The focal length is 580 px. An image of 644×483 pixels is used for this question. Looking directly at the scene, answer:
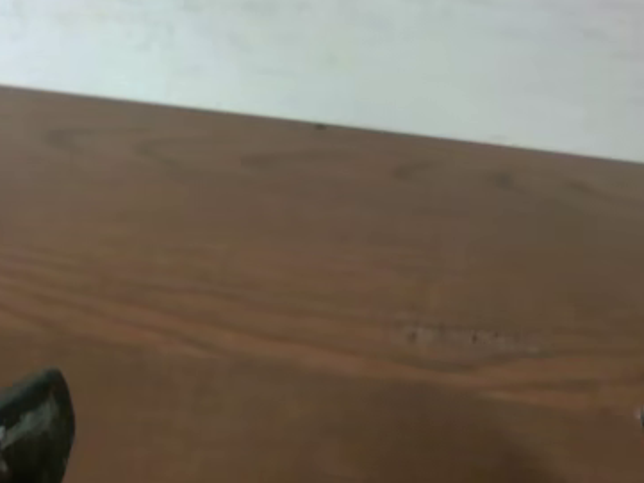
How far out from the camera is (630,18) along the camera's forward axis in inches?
20.33

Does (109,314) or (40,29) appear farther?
(40,29)

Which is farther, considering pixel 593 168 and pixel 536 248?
pixel 593 168

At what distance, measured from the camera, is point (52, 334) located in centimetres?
34.3

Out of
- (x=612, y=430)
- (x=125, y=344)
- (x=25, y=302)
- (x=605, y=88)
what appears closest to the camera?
(x=612, y=430)

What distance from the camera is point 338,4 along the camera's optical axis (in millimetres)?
550

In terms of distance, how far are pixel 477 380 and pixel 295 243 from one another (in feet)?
0.552

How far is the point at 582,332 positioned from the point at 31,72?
608 millimetres

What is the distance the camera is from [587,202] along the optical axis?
0.509 meters

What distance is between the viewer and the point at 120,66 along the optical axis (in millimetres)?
619

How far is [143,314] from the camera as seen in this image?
14.22 inches

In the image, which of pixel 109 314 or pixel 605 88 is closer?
pixel 109 314

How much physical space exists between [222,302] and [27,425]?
0.953 feet

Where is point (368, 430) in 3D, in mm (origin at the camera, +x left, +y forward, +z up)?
(-24, 298, -96)

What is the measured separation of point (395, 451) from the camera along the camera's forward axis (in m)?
0.288

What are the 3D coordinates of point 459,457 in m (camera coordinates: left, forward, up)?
(-0.068, 0.287, -0.107)

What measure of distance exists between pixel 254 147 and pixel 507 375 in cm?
33.4

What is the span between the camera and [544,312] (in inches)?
15.00

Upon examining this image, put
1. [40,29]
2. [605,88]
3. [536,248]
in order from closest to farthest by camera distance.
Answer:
1. [536,248]
2. [605,88]
3. [40,29]

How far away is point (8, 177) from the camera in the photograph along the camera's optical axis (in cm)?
48.8

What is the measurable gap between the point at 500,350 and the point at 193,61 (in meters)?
0.434

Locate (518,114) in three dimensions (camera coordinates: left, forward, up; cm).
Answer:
(-20.2, 58.2, 13.0)

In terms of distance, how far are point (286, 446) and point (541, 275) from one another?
0.231 meters
